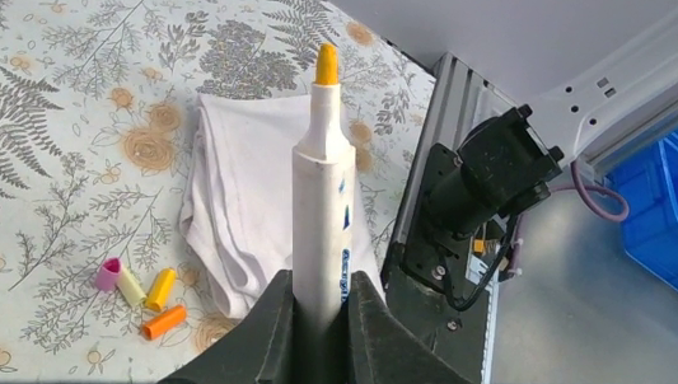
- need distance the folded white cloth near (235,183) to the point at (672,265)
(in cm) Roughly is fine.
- 62 cm
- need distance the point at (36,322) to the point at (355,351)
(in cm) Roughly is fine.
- 33 cm
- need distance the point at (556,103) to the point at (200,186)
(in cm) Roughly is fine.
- 31 cm
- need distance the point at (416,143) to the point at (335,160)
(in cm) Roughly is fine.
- 57 cm
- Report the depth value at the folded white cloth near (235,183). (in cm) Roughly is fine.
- 45 cm
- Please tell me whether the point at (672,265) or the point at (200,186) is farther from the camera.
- The point at (672,265)
